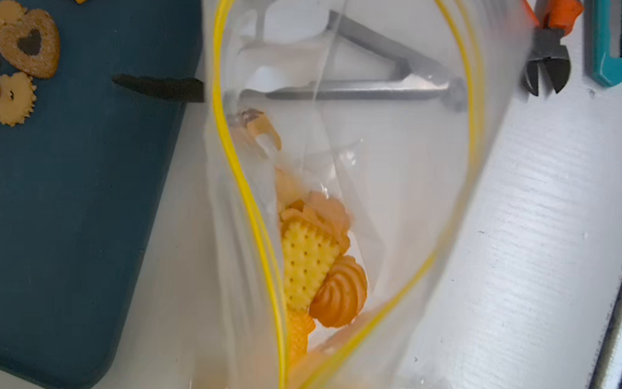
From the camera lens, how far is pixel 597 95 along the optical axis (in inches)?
11.19

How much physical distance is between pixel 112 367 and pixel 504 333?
27.4 cm

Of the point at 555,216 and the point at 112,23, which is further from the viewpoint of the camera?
the point at 112,23

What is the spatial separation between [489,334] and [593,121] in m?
0.147

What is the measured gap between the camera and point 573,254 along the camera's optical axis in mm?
276

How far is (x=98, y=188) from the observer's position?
0.298 m

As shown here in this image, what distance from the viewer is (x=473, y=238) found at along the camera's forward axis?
0.280 metres

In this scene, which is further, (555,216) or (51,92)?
(51,92)

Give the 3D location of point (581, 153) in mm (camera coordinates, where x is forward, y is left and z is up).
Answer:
(281, -174, 25)

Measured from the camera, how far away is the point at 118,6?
312 millimetres

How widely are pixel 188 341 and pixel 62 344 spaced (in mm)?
100

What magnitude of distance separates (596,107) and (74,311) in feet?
1.281

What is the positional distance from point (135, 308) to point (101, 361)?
1.72 inches

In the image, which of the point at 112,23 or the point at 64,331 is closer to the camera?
the point at 64,331

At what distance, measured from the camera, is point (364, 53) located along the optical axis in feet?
0.941

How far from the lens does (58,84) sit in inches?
12.16

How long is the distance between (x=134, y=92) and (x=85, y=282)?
14.2cm

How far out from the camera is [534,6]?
294 mm

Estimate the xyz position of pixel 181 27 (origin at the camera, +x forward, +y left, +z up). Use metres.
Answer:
(0.307, 0.103, 0.123)

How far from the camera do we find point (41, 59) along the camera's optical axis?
0.302m

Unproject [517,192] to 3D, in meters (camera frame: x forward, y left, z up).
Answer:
(0.281, -0.135, 0.001)
